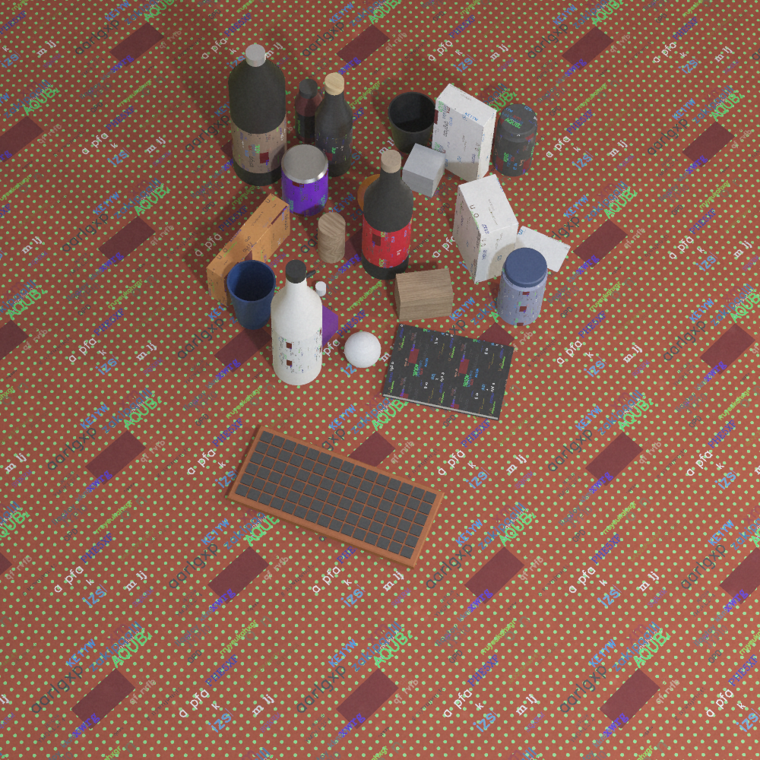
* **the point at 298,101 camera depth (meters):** 3.3
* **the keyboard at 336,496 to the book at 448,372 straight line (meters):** 0.3
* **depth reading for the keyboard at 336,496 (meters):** 3.1
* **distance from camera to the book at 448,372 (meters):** 3.2
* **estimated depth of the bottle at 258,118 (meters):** 3.2
